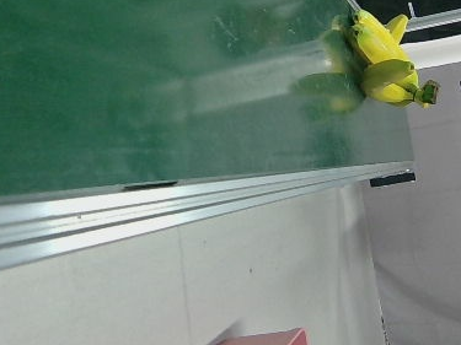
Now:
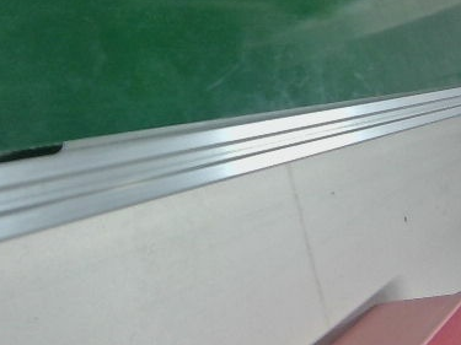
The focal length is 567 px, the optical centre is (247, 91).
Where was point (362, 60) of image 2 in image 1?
[285, 146]
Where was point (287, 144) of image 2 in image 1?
[254, 197]
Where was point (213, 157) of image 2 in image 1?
[228, 201]
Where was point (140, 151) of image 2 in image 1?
[204, 192]
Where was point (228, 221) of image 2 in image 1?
[132, 256]
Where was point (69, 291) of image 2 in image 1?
[23, 299]
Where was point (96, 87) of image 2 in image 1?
[192, 152]
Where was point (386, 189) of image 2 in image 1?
[240, 244]
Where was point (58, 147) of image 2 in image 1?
[179, 185]
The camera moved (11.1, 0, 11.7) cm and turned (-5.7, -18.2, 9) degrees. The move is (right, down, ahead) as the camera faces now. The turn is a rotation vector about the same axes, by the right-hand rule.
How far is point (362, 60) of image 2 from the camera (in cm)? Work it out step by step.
Same point in image 1: (285, 146)
Lens distortion: small
With the camera's turn undone = (285, 146) rotated by (5.7, 18.2, -9) degrees = (480, 69)
Parallax in x = 480 − 362 = 118 px
Pixels from centre = 480 − 247 = 233 px
Depth = (focal length × move right − pixels from centre × move ahead) / parallax = (567 × 11.1 − 233 × 11.7) / 118 = (6293.7 − 2726.1) / 118 = 3567.6 / 118 = 30.2 cm
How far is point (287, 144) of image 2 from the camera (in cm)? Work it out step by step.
Same point in image 1: (254, 197)
Lens distortion: small
With the camera's turn undone = (254, 197) rotated by (5.7, 18.2, -9) degrees = (452, 127)
Parallax in x = 452 − 287 = 165 px
Pixels from centre = 452 − 247 = 205 px
Depth = (focal length × move right − pixels from centre × move ahead) / parallax = (567 × 11.1 − 205 × 11.7) / 165 = (6293.7 − 2398.5) / 165 = 3895.2 / 165 = 23.6 cm
